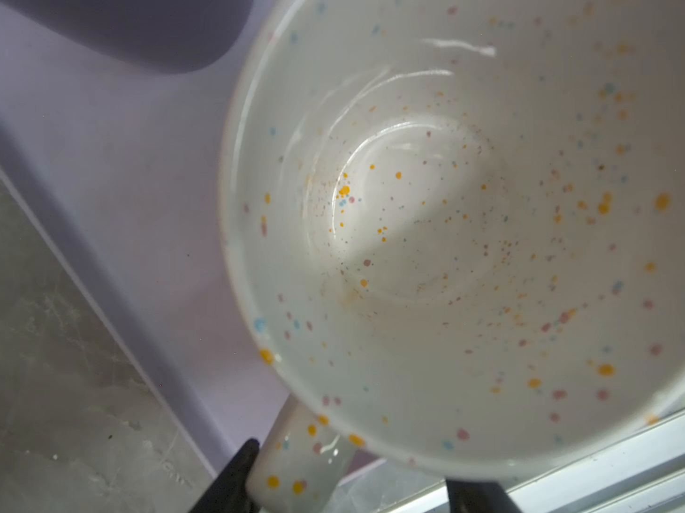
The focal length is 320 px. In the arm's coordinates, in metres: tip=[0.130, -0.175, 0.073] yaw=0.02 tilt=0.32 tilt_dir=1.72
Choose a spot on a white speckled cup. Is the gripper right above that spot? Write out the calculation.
White speckled cup: pixel (476, 219)
Going straight down, the gripper lands at: (356, 364)
Error right in the picture ≈ 0.049 m
Error up in the picture ≈ 0.066 m
Picture right, in the arm's axes = (cos(yaw), sin(yaw)) = (cos(0.02), sin(0.02)) = (1.000, 0.020)
Picture up, in the arm's axes = (-sin(yaw), cos(yaw)) = (-0.020, 1.000)
Move = error right · picture right + error up · picture up = 0.049 · (1.000, 0.020) + 0.066 · (-0.020, 1.000) = (0.048, 0.067) m
Target = tip + move = (0.130, -0.175) + (0.048, 0.067) = (0.178, -0.108) m
Length of the move = √(0.048² + 0.067²) = 0.082 m
Lined up (within 0.02 m)? 0.082 ≥ 0.02, so no
